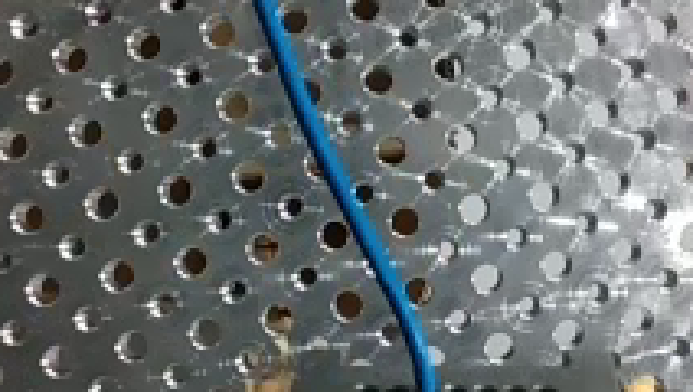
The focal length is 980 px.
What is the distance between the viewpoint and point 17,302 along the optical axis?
10.90 inches

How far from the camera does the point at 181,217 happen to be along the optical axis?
27.6cm

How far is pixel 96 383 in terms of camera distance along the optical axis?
27.7 cm

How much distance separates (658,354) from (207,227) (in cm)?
13.2

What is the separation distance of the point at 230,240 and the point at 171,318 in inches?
1.07

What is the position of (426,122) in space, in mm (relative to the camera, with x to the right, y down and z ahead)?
(22, -20, 274)

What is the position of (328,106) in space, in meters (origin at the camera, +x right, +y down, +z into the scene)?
(-0.005, -0.025, 0.275)

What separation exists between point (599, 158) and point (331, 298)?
0.278 feet

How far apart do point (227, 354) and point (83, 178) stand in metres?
0.06

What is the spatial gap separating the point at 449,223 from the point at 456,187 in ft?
0.03

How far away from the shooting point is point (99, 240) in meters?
0.28

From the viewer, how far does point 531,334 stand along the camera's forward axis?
272 mm

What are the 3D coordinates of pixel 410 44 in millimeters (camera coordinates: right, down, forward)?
(18, -42, 278)

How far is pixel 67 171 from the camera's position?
28.0 cm

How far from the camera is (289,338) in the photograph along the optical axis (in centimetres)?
27.4

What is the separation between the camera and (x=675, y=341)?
10.77 inches

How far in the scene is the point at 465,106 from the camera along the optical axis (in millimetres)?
274
